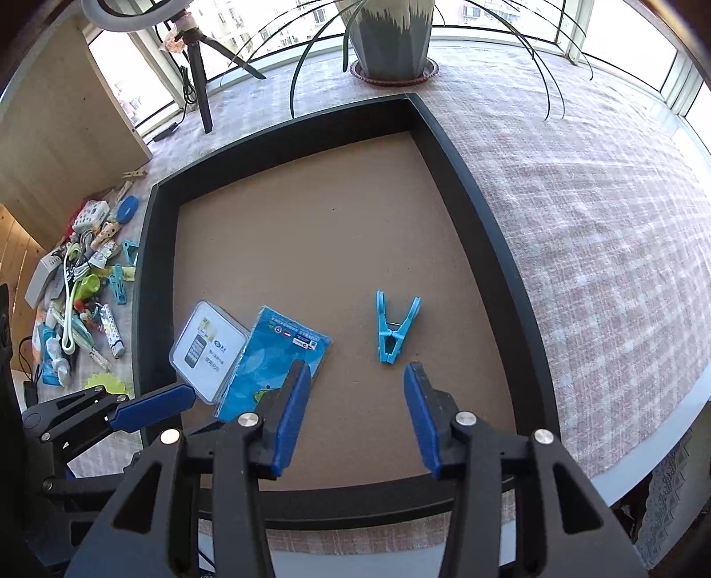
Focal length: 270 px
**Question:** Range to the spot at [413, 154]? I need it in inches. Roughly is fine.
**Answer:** Close to 10 inches.

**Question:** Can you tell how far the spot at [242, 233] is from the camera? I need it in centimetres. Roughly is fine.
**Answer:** The camera is 25 centimetres from the spot at [242, 233].

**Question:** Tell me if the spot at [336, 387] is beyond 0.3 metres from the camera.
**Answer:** No.

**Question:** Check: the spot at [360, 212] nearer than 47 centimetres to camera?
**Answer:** Yes.

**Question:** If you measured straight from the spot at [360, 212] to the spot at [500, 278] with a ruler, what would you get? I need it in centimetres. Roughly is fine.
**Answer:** Somewhere around 14 centimetres.

